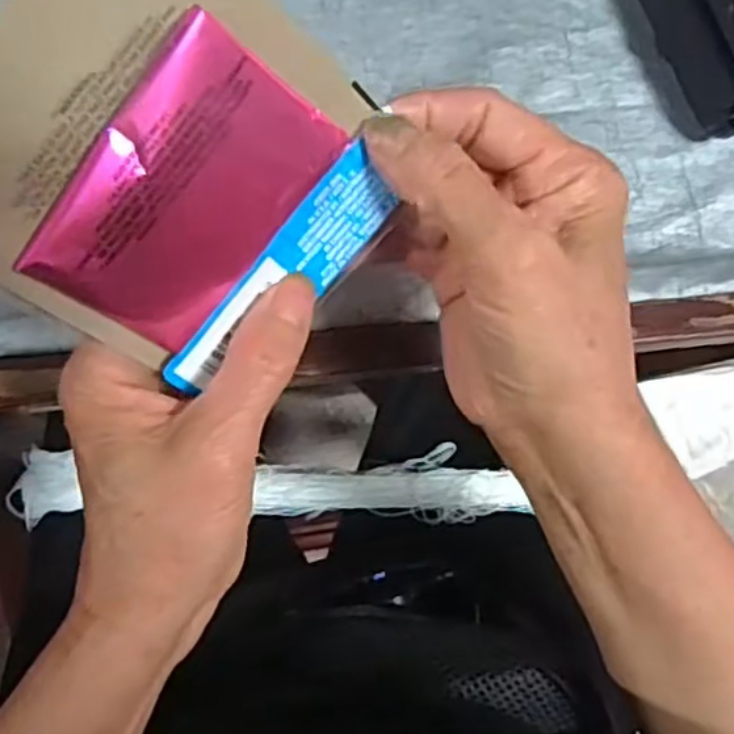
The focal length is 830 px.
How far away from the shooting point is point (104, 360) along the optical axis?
26.6 centimetres

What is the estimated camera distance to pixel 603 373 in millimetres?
267

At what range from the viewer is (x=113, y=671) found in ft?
0.895

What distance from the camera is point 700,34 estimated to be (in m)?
0.429

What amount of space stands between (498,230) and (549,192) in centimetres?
3.8

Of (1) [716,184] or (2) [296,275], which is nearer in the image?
(2) [296,275]

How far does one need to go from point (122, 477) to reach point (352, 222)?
4.50 inches

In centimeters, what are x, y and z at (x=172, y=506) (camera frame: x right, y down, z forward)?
(-6.2, 4.4, 25.7)

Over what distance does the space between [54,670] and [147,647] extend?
0.117 feet

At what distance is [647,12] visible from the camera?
428 millimetres

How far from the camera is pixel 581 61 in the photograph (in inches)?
16.71

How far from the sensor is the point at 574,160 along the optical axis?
0.278 metres

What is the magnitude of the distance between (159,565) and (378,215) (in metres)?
0.137

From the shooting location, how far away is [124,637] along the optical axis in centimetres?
26.9

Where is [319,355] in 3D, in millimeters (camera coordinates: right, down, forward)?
(-23, -6, 383)

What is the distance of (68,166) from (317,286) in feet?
0.311

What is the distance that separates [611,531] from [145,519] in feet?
0.531

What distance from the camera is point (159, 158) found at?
0.234m

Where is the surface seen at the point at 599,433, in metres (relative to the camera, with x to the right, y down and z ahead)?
(0.074, 0.021, 0.275)
